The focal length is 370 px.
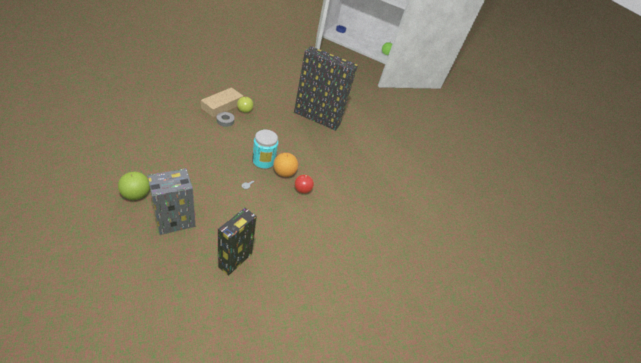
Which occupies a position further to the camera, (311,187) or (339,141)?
(339,141)

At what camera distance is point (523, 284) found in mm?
1151

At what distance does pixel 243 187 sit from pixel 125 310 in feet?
1.587

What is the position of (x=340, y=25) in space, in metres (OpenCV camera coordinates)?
(0.118, -0.916, 2.158)

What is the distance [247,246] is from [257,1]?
1799 millimetres

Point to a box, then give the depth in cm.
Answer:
(236, 240), 89.0 cm

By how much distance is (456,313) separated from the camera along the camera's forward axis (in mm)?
1035

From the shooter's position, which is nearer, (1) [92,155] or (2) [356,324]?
(2) [356,324]

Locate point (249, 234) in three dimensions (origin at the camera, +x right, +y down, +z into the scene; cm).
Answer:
(-18.1, 13.3, 93.4)

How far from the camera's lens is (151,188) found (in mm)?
916

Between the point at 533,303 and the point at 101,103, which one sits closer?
the point at 533,303

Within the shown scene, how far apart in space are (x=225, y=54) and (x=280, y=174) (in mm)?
833

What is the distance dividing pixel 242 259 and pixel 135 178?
0.386 m

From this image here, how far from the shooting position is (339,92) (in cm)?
138.5

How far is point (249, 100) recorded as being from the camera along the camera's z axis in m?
1.434

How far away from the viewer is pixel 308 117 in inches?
59.60

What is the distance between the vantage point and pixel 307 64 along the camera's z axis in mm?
1365

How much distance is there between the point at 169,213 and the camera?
3.192ft
